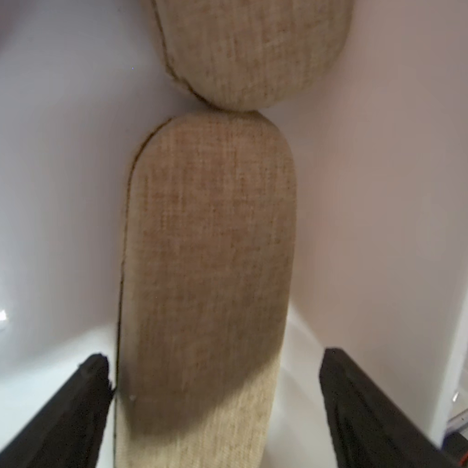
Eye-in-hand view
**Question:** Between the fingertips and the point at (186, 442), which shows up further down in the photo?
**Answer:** the point at (186, 442)

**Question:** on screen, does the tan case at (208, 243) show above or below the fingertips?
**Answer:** above

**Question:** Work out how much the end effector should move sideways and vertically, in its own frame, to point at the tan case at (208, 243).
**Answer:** left: 0.1cm / up: 3.6cm

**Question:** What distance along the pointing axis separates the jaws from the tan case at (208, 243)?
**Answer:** 1.6cm

